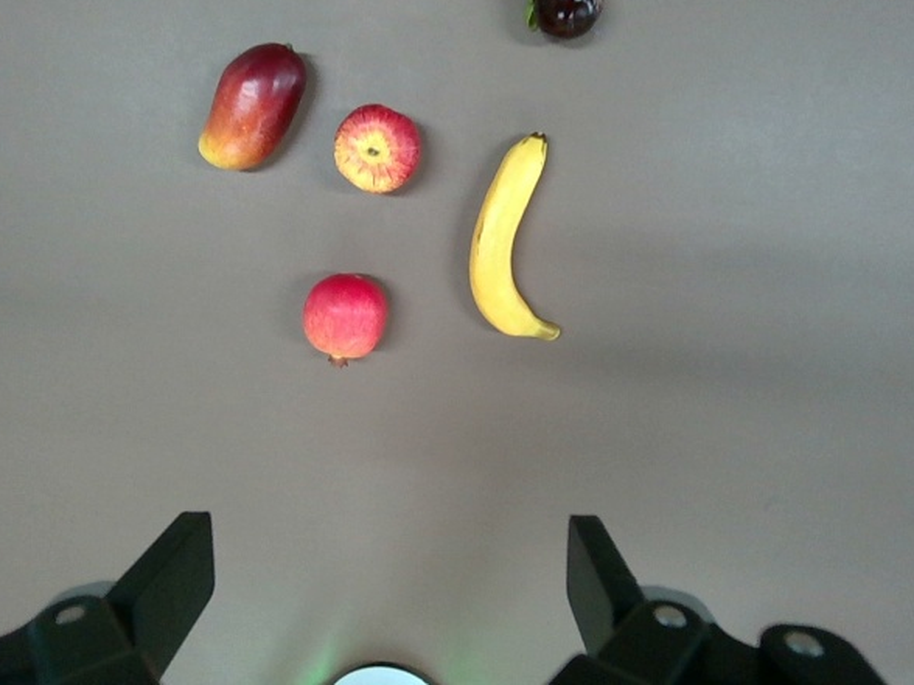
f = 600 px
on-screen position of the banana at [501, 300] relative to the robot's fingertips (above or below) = above
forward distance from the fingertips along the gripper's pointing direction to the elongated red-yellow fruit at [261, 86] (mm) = 355
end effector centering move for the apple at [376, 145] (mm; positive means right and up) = (-32, 176)
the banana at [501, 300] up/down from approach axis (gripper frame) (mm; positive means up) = 45
